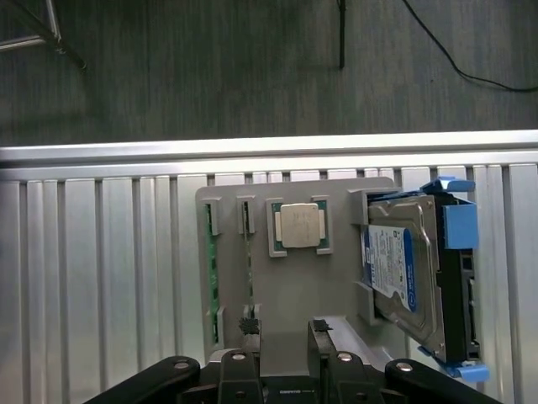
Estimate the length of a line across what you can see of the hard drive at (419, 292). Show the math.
Real size ≈ 10.2 cm
Endpoints: (413, 195), (424, 348)
Apparent size = sqrt((424 - 413)^2 + (348 - 195)^2) = 153 px
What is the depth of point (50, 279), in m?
0.34
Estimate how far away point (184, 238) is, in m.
0.35
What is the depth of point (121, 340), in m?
0.34
